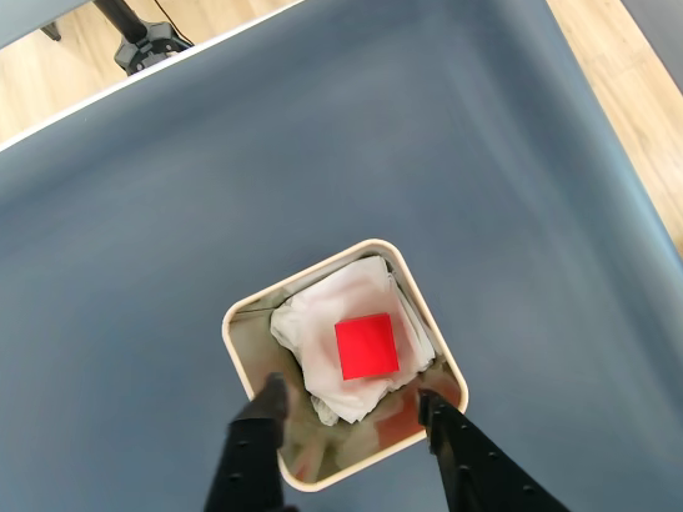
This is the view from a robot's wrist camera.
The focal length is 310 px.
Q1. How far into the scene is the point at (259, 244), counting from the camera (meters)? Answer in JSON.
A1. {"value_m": 0.203}

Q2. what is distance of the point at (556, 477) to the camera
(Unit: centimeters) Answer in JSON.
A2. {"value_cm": 17.4}

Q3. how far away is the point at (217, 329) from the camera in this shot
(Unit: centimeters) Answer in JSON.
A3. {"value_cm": 19.5}

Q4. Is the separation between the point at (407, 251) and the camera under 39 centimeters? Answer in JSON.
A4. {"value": true}

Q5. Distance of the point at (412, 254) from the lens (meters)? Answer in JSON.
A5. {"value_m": 0.195}

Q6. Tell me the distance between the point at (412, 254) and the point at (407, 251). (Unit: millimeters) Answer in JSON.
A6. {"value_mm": 4}

